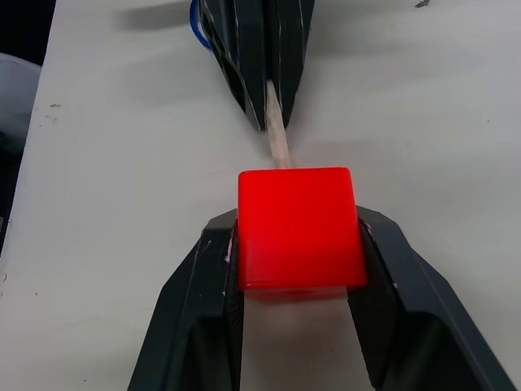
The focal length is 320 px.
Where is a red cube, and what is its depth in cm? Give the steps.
Location: (297, 223)
Edges: (298, 168), (303, 291)
Apparent size = sqrt((303 - 298)**2 + (291 - 168)**2) = 123 px
Actual size ~ 3.0 cm
Depth = focal length * actual size / apparent size = 320 * 3.0 / 123 = 7.8 cm
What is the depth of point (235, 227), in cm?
7.8
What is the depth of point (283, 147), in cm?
10.3
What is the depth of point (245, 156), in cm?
11.5
